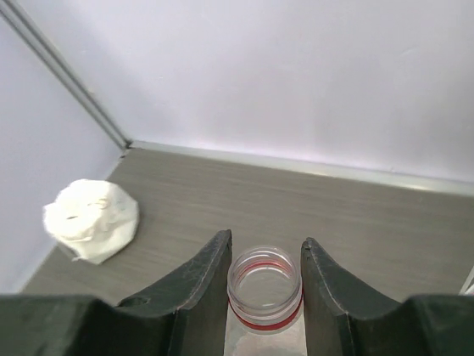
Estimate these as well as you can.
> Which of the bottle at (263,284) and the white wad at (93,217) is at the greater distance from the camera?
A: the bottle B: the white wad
B
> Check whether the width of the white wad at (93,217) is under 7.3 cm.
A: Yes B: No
B
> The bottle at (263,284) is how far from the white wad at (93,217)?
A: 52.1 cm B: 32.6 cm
A
